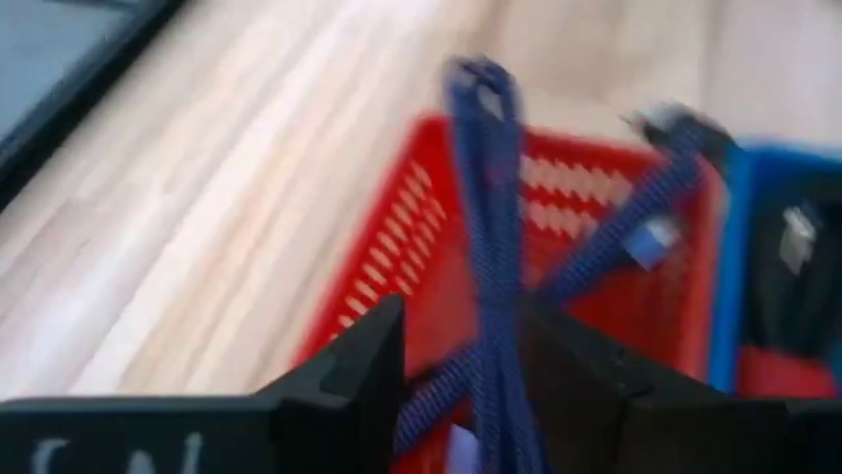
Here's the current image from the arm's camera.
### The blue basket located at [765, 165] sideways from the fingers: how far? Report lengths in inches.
right 4.2 inches

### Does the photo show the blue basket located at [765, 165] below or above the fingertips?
above

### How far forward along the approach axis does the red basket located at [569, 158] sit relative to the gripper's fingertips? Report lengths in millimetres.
70 millimetres

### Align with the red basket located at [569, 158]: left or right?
right

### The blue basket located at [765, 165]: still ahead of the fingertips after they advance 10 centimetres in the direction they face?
no

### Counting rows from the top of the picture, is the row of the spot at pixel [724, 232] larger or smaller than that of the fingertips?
smaller

